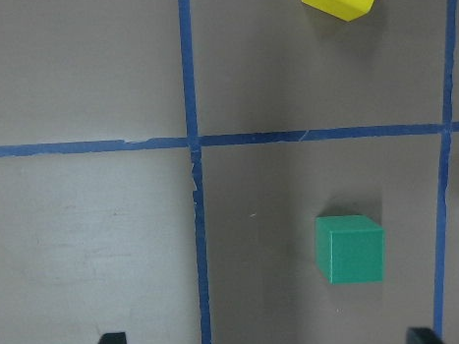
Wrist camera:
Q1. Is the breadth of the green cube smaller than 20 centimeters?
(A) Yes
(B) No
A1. A

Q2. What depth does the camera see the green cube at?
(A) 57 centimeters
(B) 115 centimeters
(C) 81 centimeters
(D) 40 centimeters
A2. D

